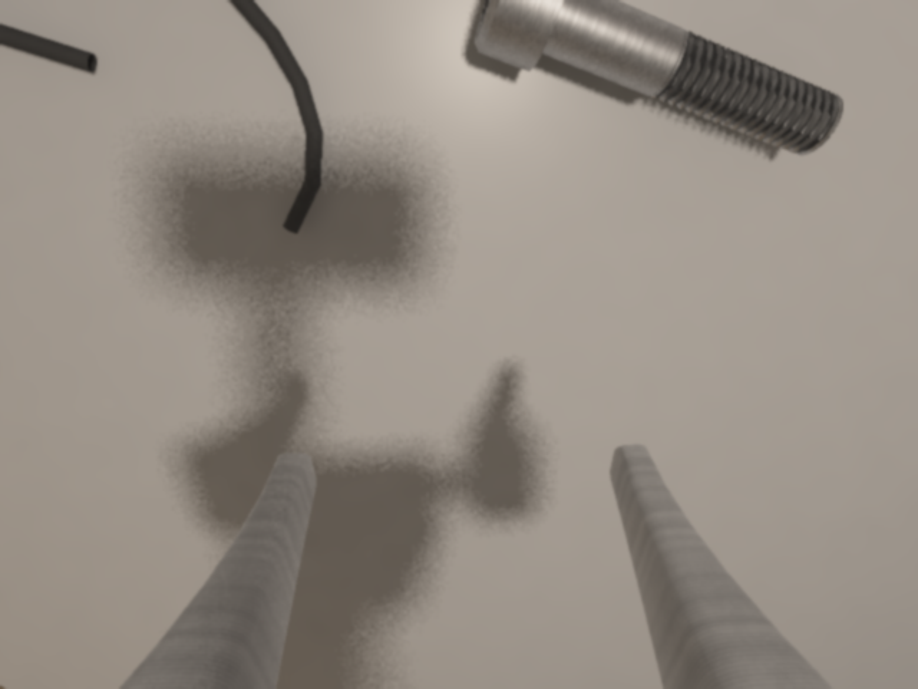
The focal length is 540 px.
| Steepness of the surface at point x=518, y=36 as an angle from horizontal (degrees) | 41 |
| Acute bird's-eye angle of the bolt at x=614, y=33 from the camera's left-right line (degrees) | 18 |
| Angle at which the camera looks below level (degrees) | 67 |
